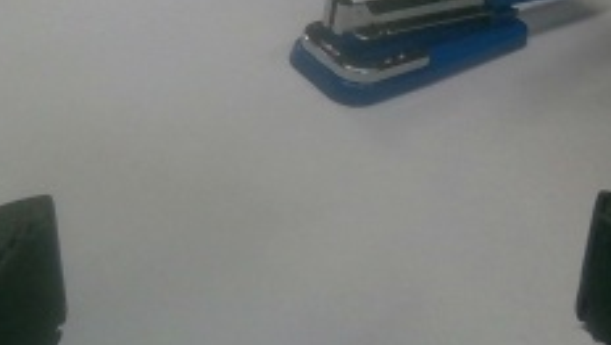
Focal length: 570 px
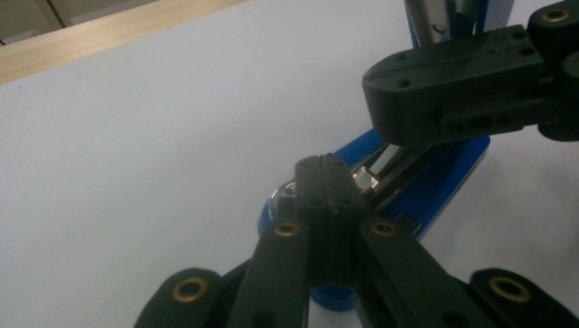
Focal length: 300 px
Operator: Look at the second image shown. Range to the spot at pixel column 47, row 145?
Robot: about 6.4 in
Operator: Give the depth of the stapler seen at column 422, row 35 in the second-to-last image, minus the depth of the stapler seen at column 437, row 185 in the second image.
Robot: 5.9 in
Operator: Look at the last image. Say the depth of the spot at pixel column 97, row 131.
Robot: about 6.7 in
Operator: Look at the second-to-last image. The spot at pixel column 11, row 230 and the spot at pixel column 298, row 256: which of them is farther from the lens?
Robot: the spot at pixel column 298, row 256
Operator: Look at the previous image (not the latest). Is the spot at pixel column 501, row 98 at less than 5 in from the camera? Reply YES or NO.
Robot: NO
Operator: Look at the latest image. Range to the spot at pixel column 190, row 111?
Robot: about 7.2 in
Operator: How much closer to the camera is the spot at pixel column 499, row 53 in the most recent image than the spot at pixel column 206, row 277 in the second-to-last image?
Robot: 4.7 in
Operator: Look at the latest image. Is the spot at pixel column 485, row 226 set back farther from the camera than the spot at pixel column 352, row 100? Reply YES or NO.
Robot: NO
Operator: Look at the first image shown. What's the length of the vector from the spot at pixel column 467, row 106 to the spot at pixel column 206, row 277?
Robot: about 6.2 in
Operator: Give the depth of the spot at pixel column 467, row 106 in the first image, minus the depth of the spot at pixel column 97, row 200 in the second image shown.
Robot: 5.4 in
